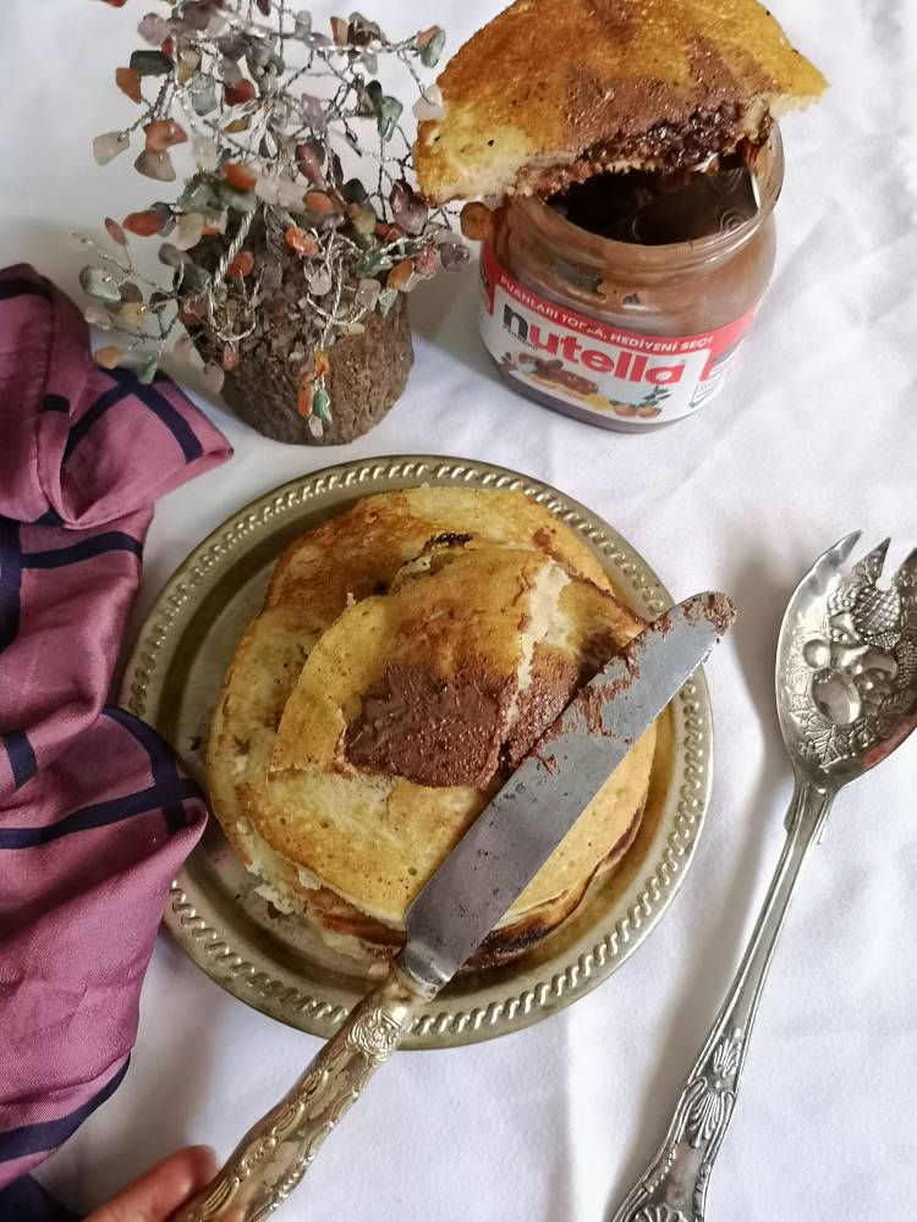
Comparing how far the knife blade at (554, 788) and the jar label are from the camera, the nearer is the knife blade.
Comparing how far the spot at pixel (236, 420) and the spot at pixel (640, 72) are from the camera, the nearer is the spot at pixel (640, 72).
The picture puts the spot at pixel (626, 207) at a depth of 43.1 centimeters.
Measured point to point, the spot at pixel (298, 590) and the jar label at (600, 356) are 12.1 centimeters apart.
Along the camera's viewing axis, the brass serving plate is 39.5 centimeters out.
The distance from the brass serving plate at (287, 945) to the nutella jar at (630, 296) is 21.2 centimeters.
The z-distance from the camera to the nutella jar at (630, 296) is 41.1 centimeters.
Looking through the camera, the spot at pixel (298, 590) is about 40.5 centimeters away.
